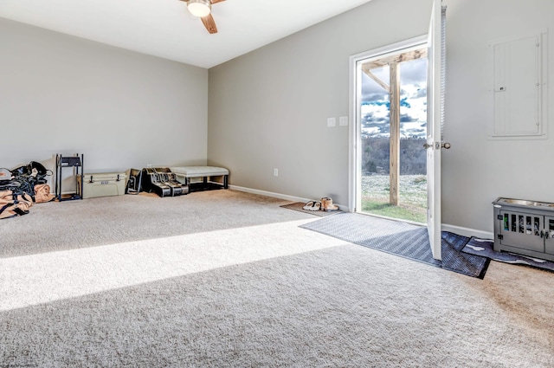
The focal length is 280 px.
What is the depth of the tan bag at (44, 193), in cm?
392.4
